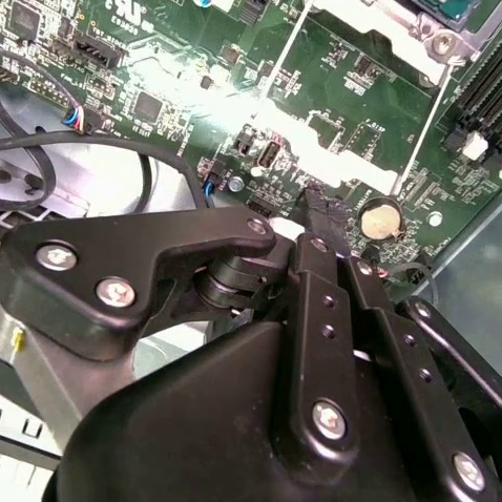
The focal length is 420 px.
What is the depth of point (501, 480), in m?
0.083
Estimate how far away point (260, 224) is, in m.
0.118
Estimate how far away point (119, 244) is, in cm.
8.2
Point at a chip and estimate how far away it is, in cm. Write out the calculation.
Pixel: (147, 107)
Endpoints: (136, 103), (160, 111)
Apparent size = √((160 − 136)² + (111 − 103)²) = 25 px
Real size ≈ 1.1 cm
Depth = focal length × real size ÷ apparent size = 420 × 1.1 ÷ 25 = 18.5 cm
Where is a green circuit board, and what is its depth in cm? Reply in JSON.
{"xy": [182, 89], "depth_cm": 18.4}
